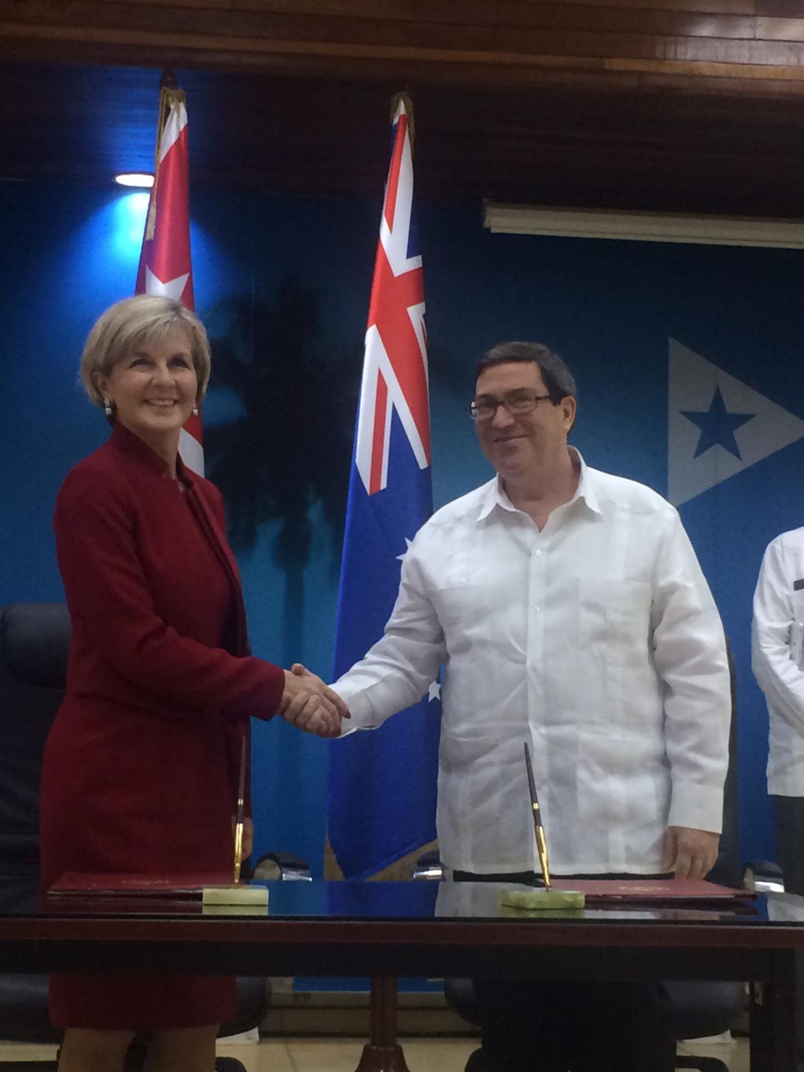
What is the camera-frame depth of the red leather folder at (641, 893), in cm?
165.1
